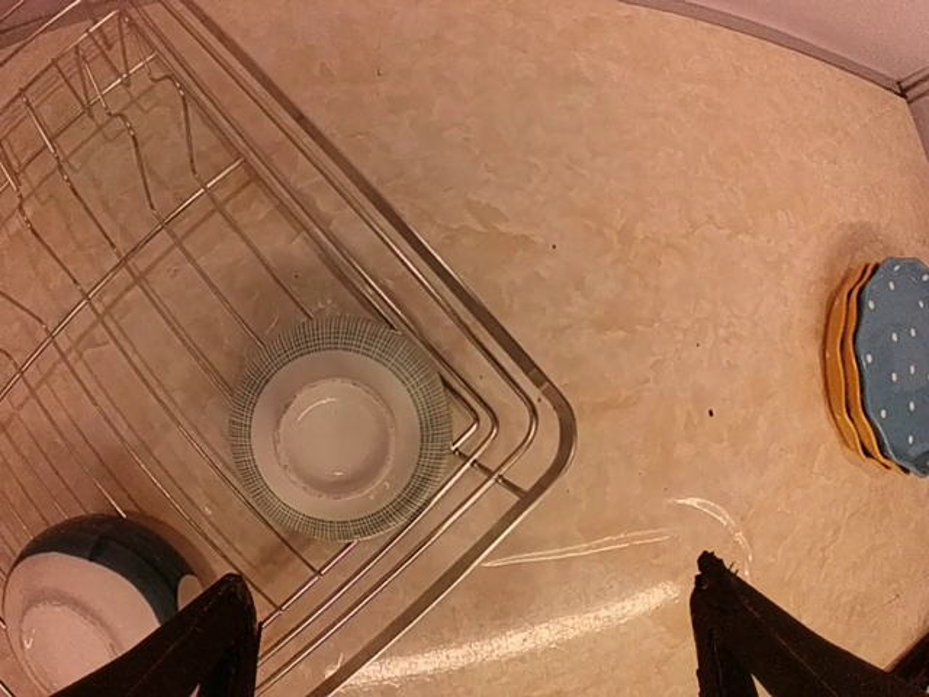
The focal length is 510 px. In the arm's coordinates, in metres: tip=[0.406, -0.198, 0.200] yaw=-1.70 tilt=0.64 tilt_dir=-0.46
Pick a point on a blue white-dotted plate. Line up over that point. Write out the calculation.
Blue white-dotted plate: pixel (891, 337)
Where the gripper would land: (404, 508)
Gap right in the image ≈ 0.413 m
Gap up in the image ≈ 0.086 m
Image right, in the arm's axes = (cos(yaw), sin(yaw)) = (cos(-1.70), sin(-1.70)) = (-0.129, -0.992)
Image up, in the arm's axes = (-sin(yaw), cos(yaw)) = (0.992, -0.129)
Move = gap right * image right + gap up * image up = 0.413 * (-0.129, -0.992) + 0.086 * (0.992, -0.129) = (0.032, -0.421) m
Goal = tip + move = (0.406, -0.198) + (0.032, -0.421) = (0.438, -0.619) m
Length of the move = sqrt(0.032^2 + (-0.421)^2) = 0.422 m
Lined up before moving (within 0.02 m)? 0.422 >= 0.02, so no
